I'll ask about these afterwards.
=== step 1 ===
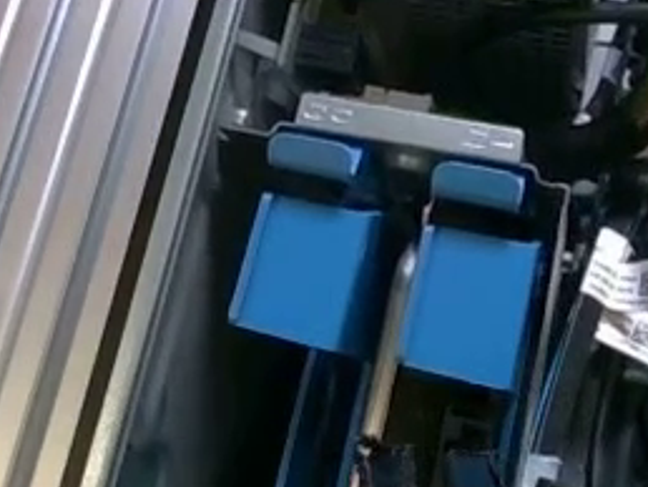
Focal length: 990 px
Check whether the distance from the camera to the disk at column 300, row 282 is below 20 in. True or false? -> True.
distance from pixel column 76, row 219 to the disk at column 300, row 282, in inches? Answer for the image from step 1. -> Roughly 8.1 in.
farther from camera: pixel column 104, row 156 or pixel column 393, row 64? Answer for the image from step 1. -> Pixel column 104, row 156.
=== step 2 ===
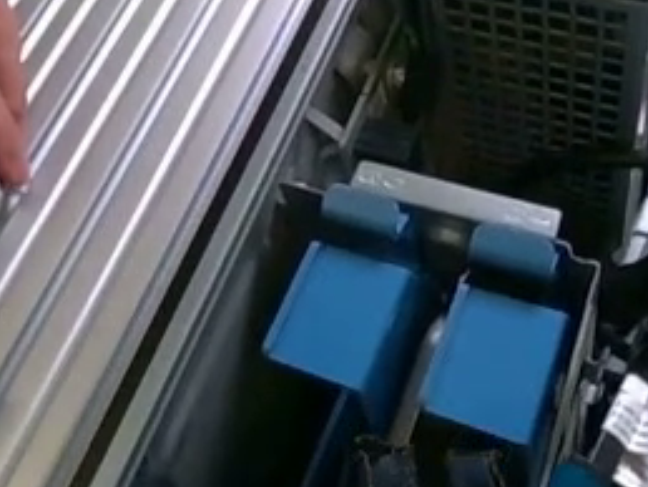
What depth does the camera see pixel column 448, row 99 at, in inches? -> Roughly 10.3 in.
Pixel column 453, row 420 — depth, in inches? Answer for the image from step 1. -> Roughly 7.0 in.
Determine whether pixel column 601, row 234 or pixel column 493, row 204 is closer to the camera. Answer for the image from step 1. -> Pixel column 493, row 204.
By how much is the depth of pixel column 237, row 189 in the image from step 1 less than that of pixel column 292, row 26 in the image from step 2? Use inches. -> 9.5 in.
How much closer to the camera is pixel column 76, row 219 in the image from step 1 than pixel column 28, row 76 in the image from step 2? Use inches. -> 3.2 in.
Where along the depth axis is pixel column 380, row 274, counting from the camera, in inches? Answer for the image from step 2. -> Roughly 7.8 in.
